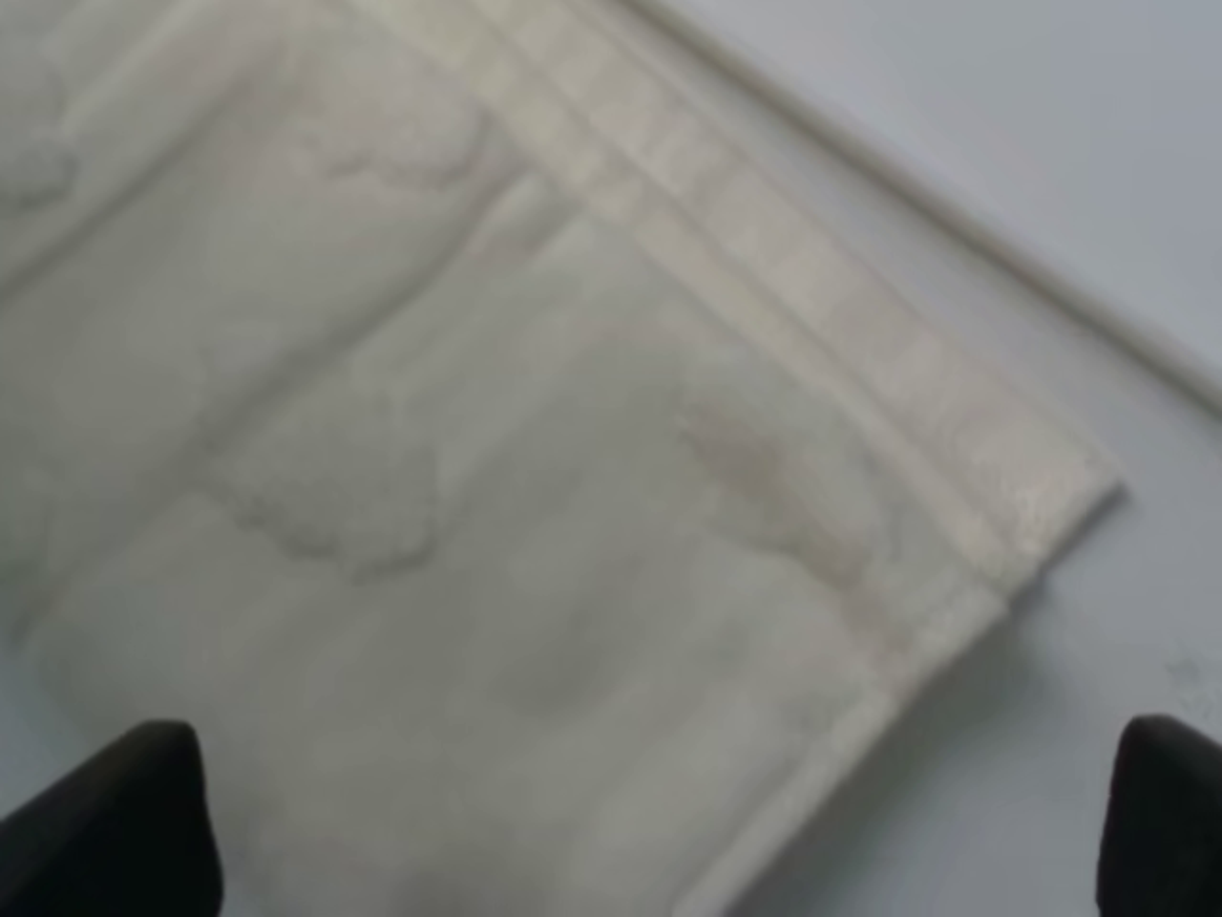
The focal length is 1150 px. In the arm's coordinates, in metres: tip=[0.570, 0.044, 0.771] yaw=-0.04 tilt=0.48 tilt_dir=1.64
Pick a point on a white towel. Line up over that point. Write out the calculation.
White towel: pixel (537, 543)
Spot straight below the gripper: (658, 699)
Error right in the image ~ -0.019 m
Error up in the image ~ 0.023 m
Image right, in the arm's axes = (cos(yaw), sin(yaw)) = (cos(-0.04), sin(-0.04)) = (0.999, -0.040)
Image up, in the arm's axes = (-sin(yaw), cos(yaw)) = (0.040, 0.999)
Move = error right * image right + error up * image up = -0.019 * (0.999, -0.040) + 0.023 * (0.040, 0.999) = (-0.018, 0.024) m
Target = tip + move = (0.570, 0.044) + (-0.018, 0.024) = (0.552, 0.068) m
Length of the move = sqrt((-0.018)**2 + 0.024**2) = 0.030 m
Already lined up (within 0.02 m)? 0.030 >= 0.02, so no
